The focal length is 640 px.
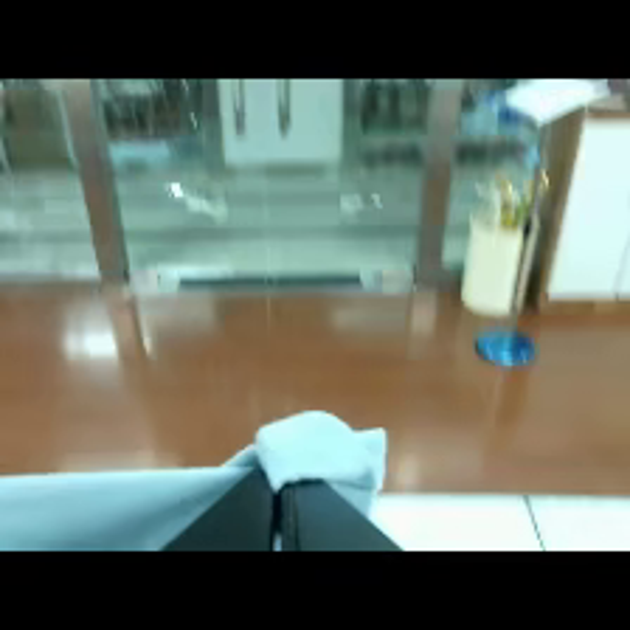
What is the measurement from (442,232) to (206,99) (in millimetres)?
489

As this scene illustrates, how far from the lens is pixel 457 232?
120.3 cm

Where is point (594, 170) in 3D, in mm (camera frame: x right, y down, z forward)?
(514, -288, 1036)

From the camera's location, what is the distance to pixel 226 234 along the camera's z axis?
125.1 centimetres

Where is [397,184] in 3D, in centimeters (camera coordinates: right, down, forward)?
(22.7, -30.3, 117.6)

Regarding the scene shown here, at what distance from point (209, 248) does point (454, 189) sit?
1.549 feet

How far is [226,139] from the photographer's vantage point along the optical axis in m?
1.15

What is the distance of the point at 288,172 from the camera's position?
3.872ft

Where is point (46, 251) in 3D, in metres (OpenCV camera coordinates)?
(-0.449, -0.194, 1.275)

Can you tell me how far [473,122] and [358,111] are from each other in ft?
0.64

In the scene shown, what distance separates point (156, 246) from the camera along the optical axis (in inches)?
50.10

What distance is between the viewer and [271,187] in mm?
1196

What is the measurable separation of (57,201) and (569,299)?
96.1 cm

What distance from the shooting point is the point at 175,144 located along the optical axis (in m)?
1.16

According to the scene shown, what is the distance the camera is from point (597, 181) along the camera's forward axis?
1045 mm

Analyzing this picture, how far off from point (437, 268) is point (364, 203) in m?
0.19

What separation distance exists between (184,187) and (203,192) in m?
0.04

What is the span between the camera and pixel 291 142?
1.15m
